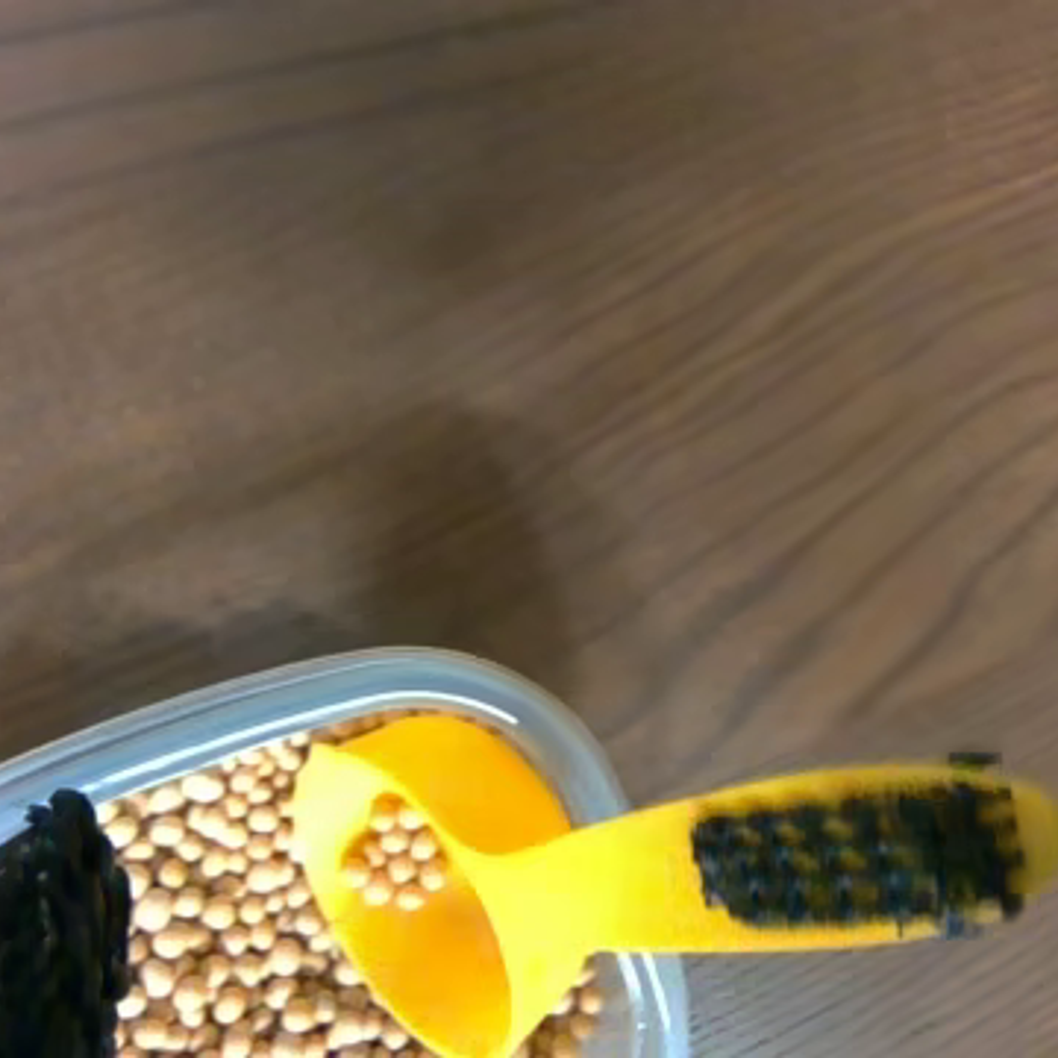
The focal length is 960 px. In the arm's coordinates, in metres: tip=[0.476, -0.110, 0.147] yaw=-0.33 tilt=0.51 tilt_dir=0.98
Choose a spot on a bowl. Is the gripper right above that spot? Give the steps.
Bowl: at (136, 750)
Spot straight below the gripper: (500, 741)
Offset right in the image ≈ -0.065 m
Offset up in the image ≈ -0.002 m
Image right, in the arm's axes = (cos(yaw), sin(yaw)) = (cos(-0.33), sin(-0.33)) = (0.946, -0.324)
Image up, in the arm's axes = (-sin(yaw), cos(yaw)) = (0.324, 0.946)
Move = offset right · image right + offset up · image up = -0.065 · (0.946, -0.324) + (-0.002) · (0.324, 0.946) = (-0.062, 0.019) m
Target = tip + move = (0.476, -0.110) + (-0.062, 0.019) = (0.414, -0.091) m
Length of the move = √((-0.062)² + 0.019²) = 0.065 m
Lined up (within 0.02 m)? 0.065 ≥ 0.02, so no
